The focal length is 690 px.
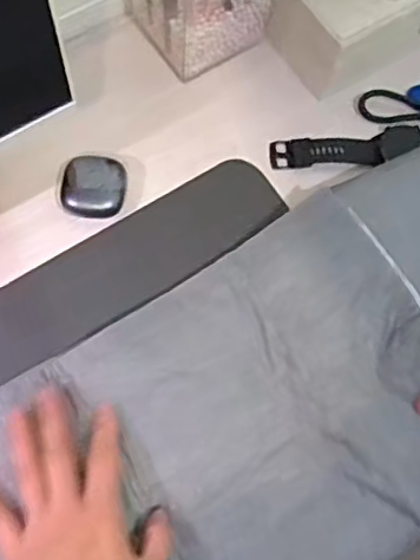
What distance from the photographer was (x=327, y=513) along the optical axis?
47.7 cm

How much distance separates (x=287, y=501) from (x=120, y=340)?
16.0cm

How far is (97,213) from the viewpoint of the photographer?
543 millimetres

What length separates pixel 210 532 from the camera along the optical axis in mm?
481

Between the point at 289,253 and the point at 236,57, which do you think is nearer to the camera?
the point at 289,253

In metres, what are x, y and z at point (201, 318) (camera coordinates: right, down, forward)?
(-0.007, 0.028, 0.525)

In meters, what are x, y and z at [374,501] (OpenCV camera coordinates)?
(0.106, 0.142, 0.472)

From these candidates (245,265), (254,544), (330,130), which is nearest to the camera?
(254,544)

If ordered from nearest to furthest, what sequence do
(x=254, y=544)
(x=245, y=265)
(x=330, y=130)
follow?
(x=254, y=544) → (x=245, y=265) → (x=330, y=130)

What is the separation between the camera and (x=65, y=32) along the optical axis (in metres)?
0.571

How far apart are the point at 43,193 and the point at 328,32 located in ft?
0.861

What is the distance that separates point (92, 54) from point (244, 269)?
0.758 ft

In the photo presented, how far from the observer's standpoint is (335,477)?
0.483m

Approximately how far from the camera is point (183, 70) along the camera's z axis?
1.908 ft

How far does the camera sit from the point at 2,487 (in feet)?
1.558

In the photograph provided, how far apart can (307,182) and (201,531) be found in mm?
279

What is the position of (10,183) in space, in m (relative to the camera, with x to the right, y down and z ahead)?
(-0.168, -0.081, 0.567)

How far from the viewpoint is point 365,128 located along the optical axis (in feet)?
1.925

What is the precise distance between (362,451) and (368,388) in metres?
0.042

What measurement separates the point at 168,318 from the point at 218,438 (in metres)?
0.093

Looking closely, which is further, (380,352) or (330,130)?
(330,130)

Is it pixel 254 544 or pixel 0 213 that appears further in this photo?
pixel 0 213

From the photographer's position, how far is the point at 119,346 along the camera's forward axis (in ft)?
1.696
